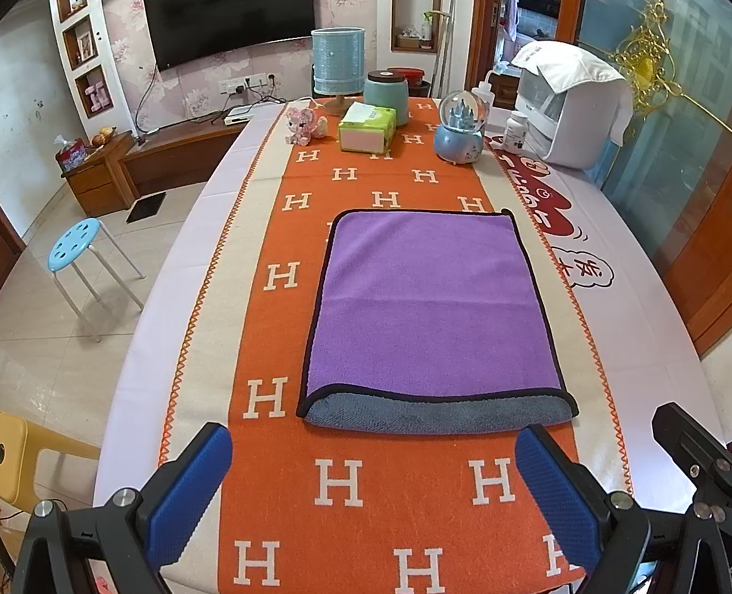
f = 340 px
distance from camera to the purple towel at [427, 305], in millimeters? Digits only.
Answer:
361
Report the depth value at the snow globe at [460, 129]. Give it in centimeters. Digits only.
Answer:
52.8
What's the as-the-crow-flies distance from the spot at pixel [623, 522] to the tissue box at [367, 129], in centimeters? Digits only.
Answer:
61.9
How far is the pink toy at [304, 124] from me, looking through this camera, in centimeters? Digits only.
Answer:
59.9
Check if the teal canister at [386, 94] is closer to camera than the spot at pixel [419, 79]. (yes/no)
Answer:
Yes.
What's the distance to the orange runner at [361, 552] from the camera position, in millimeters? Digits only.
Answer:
212
